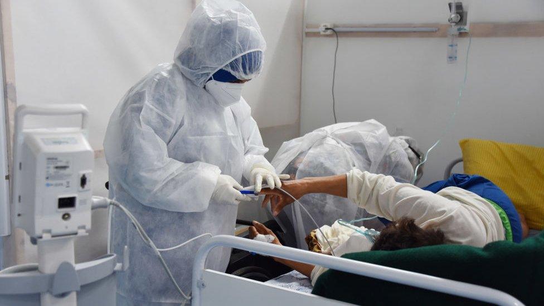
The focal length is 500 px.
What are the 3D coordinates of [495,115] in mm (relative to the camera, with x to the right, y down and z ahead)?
(1302, -217, 2898)

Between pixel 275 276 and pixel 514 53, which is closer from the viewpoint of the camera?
pixel 275 276

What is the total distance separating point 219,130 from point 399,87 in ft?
5.74

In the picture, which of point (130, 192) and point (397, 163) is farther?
point (397, 163)

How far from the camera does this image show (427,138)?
312 cm

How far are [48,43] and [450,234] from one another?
4.88 ft

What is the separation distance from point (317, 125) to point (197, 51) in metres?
1.95

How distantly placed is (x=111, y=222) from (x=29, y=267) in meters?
0.73

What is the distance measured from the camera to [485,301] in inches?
42.0

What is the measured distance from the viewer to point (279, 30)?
3.17m

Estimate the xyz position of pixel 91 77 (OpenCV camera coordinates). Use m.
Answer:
(-0.72, -0.30, 1.97)

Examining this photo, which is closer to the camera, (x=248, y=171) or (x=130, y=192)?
(x=130, y=192)

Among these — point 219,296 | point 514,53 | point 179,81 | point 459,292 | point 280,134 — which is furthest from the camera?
point 280,134

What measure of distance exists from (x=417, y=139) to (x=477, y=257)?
2.10m

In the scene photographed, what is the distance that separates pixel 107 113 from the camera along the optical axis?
2064 millimetres

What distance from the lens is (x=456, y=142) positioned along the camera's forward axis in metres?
3.03

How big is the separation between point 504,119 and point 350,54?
1.03 meters

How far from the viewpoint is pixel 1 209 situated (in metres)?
1.70

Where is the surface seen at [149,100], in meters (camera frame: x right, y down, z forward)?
(-0.39, -0.17, 1.59)

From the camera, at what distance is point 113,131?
1639 mm

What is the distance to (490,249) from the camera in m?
1.15

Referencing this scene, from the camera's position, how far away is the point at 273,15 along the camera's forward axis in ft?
10.1

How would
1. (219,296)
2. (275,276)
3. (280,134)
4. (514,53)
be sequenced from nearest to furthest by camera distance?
(219,296) < (275,276) < (514,53) < (280,134)
